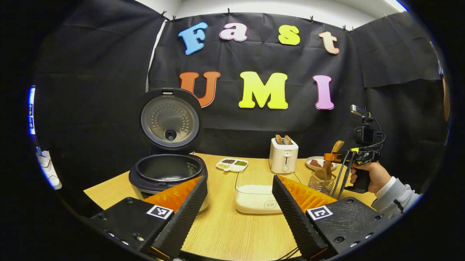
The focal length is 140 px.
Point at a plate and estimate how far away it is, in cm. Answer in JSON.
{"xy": [318, 159], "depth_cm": 70.2}
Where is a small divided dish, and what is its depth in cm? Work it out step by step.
Location: (231, 164)
Endpoints: (216, 164), (247, 165)
Size in pixels = sqrt((247 - 216)^2 + (165 - 164)^2) = 31 px
Physical size: about 15.6 cm
Distance from the camera = focal length * physical size / size in pixels = 140 * 15.6 / 31 = 70.5 cm
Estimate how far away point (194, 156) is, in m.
0.44
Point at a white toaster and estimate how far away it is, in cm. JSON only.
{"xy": [283, 159], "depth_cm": 56.4}
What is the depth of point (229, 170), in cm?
61.7
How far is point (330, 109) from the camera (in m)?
0.87
